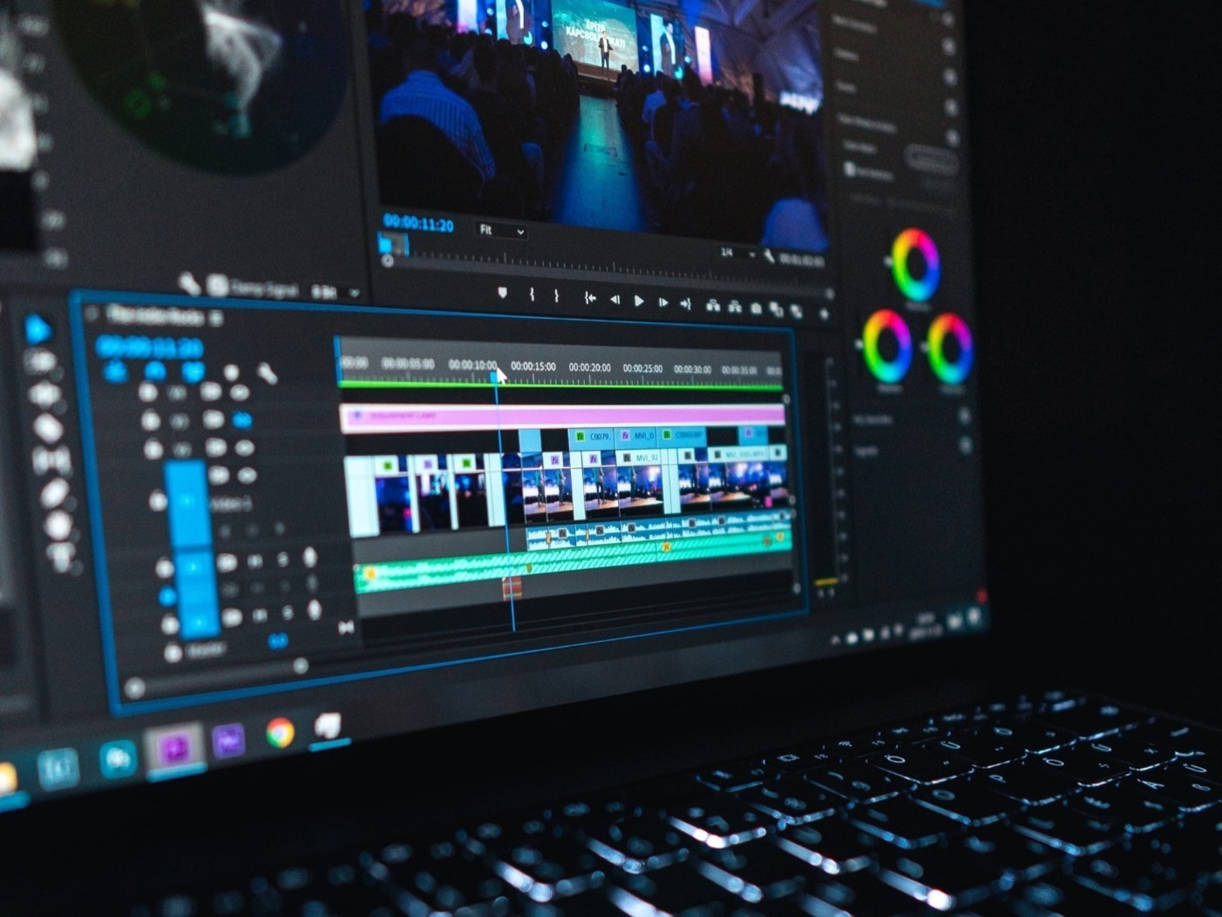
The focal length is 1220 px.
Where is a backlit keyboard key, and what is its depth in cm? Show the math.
Pixel: (967, 802)
Edges: (913, 794), (1017, 809)
Apparent size = √((1017 − 913)² + (809 − 794)²) = 105 px
Physical size ≈ 1.5 cm
Depth = focal length × physical size ÷ apparent size = 1220 × 1.5 ÷ 105 = 17.4 cm
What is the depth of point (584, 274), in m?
0.207
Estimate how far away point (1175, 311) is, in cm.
23.6
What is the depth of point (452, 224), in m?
0.195
